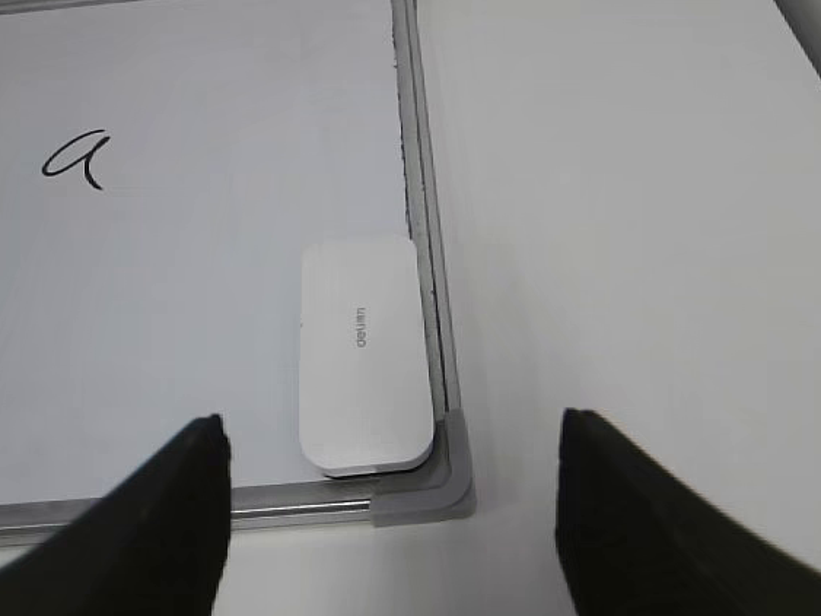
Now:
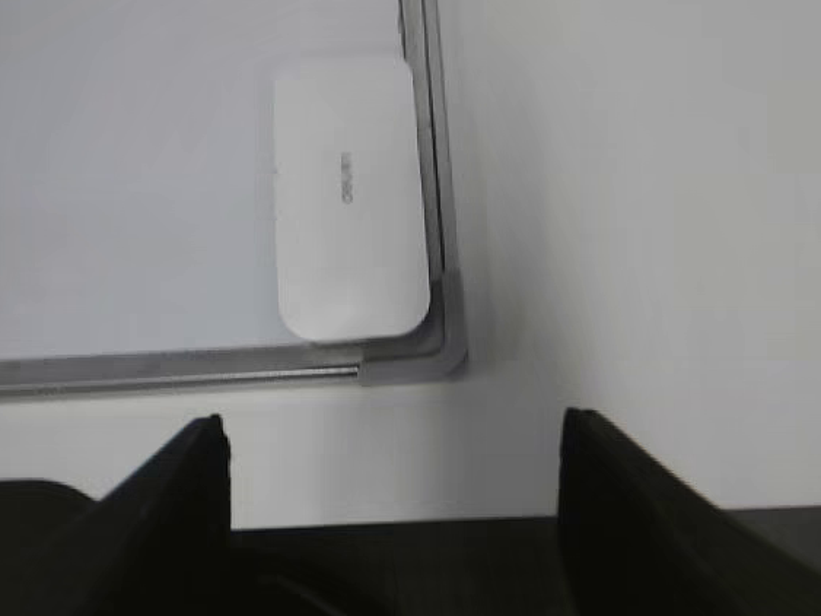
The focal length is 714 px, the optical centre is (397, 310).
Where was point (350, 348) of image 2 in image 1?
[362, 483]
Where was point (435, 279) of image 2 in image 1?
[439, 418]
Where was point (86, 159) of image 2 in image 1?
[136, 329]
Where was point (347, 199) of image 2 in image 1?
[361, 344]
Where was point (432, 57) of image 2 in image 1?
[433, 240]
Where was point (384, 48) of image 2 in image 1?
[393, 234]
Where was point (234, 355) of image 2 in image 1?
[254, 493]
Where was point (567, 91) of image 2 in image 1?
[551, 263]
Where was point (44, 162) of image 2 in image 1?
[99, 332]
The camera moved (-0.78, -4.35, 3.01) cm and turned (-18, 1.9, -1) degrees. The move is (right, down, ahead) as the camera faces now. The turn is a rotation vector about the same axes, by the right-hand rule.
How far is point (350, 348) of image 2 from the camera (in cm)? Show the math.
Match in image 1: (362, 483)
Lens distortion: small
Without the rotation = (362, 483) rotated by (18, -1.9, 1) degrees = (338, 255)
Shift in y = 255 - 348 = -93 px
Pixels from centre = 255 - 310 = -55 px
Depth = (focal length * move down - pixels from centre * move ahead) / shift = (714 * (-4.35) - (-55) * 3.01) / (-93) = (-3105.9 - (-165.55)) / (-93) = -2940.35 / (-93) = 31.6 cm
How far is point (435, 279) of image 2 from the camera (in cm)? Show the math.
Match in image 1: (439, 418)
Lens distortion: small
Without the rotation = (439, 418) rotated by (18, -1.9, 1) degrees = (415, 192)
Shift in y = 192 - 279 = -87 px
Pixels from centre = 192 - 310 = -118 px
Depth = (focal length * move down - pixels from centre * move ahead) / shift = (714 * (-4.35) - (-118) * 3.01) / (-87) = (-3105.9 - (-355.18)) / (-87) = -2750.72 / (-87) = 31.6 cm
